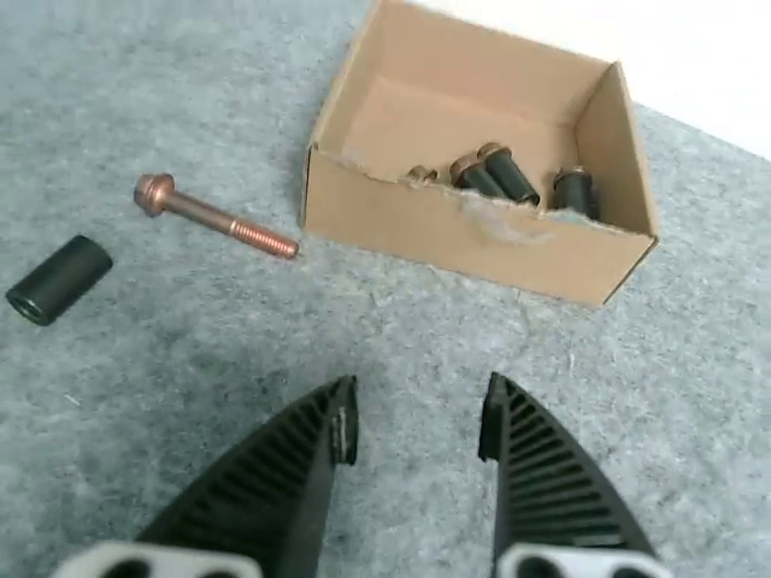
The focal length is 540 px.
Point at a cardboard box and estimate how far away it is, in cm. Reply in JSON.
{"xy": [431, 84], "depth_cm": 34.9}
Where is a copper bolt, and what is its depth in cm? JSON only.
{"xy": [157, 193], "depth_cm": 23.8}
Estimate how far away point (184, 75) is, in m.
0.313
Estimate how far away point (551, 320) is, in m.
0.253
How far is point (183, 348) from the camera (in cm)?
20.6
